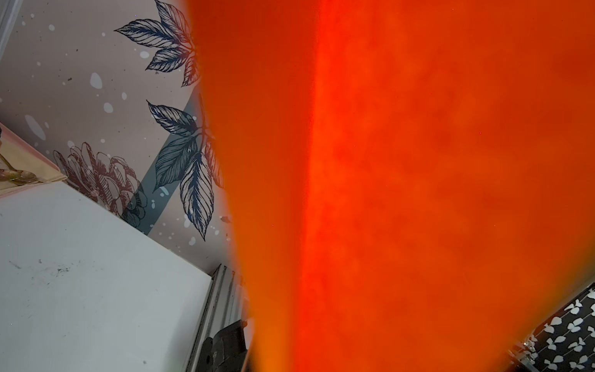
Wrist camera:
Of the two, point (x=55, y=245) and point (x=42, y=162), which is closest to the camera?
Point (x=55, y=245).
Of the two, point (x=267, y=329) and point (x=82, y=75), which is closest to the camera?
Point (x=267, y=329).
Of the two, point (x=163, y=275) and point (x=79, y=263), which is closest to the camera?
Point (x=79, y=263).
